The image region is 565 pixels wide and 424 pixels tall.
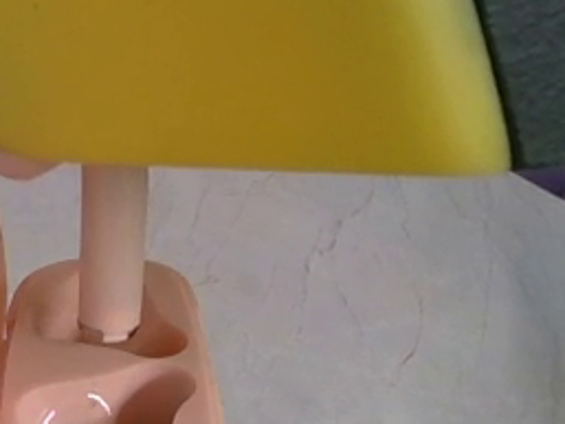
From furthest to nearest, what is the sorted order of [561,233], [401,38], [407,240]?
[561,233] > [407,240] > [401,38]

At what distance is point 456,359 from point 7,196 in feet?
0.81

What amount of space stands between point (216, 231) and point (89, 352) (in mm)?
382

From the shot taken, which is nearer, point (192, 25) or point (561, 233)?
point (192, 25)

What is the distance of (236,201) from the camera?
1.600 ft

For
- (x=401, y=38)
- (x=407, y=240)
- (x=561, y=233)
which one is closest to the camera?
(x=401, y=38)

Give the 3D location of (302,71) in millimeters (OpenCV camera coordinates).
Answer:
(1, -9, 57)

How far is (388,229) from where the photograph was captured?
21.11 inches

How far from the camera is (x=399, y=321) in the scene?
48.0 centimetres

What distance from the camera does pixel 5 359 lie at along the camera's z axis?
7.7 cm

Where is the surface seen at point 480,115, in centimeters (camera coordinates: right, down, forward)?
(1.2, -0.6, 5.8)

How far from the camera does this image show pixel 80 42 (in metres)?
0.06

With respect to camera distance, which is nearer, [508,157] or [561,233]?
[508,157]

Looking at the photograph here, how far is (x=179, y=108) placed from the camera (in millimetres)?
61

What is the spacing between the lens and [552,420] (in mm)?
483

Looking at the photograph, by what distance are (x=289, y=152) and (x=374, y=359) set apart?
0.40 metres

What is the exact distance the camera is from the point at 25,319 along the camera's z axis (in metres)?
0.08

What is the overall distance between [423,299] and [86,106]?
0.46m

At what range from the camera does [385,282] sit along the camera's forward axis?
1.640ft

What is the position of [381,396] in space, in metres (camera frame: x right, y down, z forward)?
(0.045, 0.088, 0.434)

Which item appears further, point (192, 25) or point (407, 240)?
point (407, 240)
